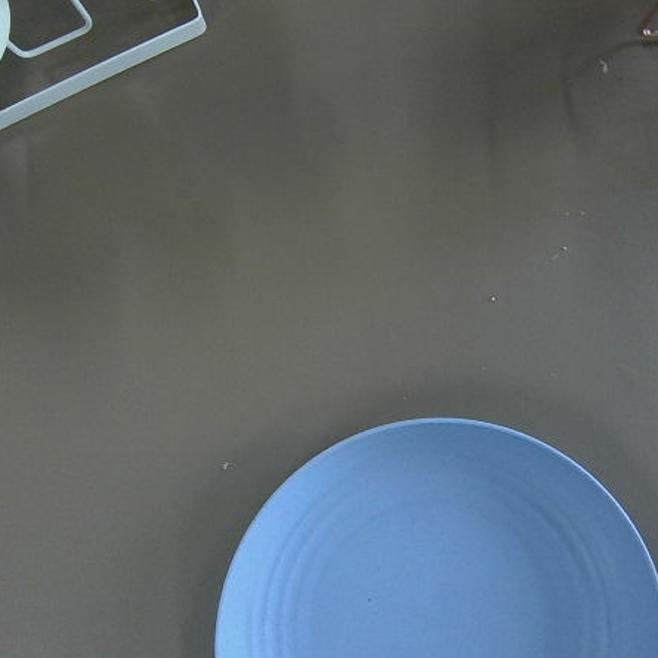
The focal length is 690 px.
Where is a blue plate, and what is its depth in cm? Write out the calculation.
Position in the image: (441, 555)
Opposite edges: (235, 556), (649, 556)
Size in the image = 649 - 235 = 414 px
Physical size: about 21.0 cm
Distance = focal length * physical size / size in the image = 690 * 21.0 / 414 = 35.0 cm
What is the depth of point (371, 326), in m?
0.377
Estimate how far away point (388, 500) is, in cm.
37.0
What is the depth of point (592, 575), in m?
0.364
